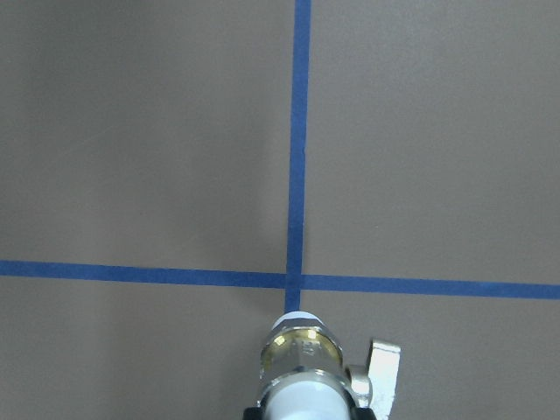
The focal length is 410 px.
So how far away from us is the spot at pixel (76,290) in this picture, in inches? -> 10.2 inches.
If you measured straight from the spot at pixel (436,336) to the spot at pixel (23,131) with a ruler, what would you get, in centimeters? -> 29.4 centimeters.
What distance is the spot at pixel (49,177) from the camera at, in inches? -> 10.0 inches.
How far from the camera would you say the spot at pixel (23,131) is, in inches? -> 9.9 inches.
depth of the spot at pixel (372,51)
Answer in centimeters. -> 25.2 centimeters.
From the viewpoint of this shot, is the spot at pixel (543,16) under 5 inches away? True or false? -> False.
